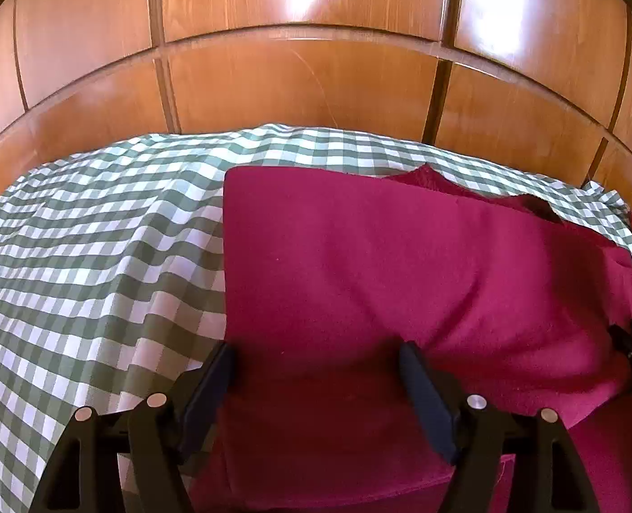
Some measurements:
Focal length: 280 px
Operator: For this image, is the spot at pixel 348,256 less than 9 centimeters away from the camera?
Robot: no
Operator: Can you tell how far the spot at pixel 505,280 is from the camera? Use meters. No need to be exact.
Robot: 0.12 meters
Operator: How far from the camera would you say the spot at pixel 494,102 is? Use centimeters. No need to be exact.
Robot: 30 centimeters
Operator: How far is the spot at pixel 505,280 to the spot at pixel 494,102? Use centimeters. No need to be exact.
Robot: 35 centimeters
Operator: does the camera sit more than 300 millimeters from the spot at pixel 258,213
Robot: no
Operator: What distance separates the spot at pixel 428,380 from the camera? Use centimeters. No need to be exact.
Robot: 8 centimeters
